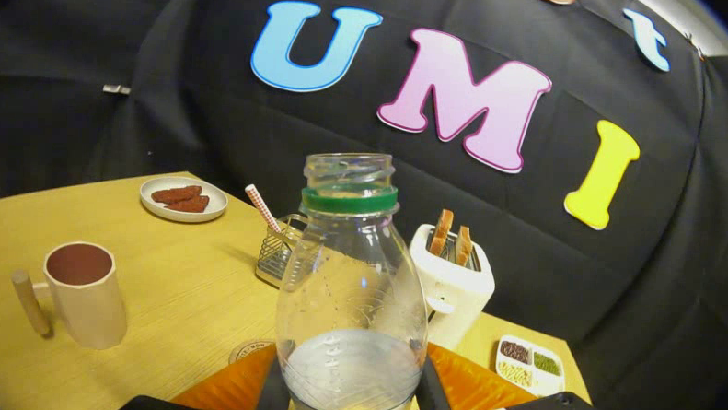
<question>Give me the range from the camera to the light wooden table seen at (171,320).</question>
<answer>0.293 m</answer>
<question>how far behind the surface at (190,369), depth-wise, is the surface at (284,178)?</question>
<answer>0.487 m</answer>
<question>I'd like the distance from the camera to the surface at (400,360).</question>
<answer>0.095 m</answer>
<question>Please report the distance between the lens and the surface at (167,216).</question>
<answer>0.523 m</answer>
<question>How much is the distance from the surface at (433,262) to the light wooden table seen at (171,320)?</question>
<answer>0.334 m</answer>
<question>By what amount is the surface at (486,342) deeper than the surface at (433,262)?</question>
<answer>0.123 m</answer>
